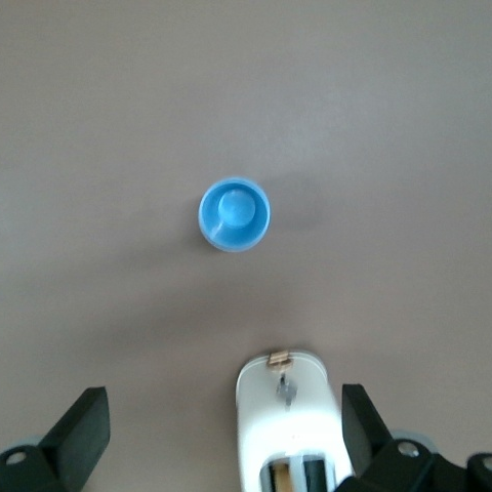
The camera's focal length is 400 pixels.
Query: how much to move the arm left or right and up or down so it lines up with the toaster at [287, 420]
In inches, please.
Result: right: 2.1 / down: 6.6
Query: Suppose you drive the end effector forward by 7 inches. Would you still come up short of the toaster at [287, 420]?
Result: Yes.
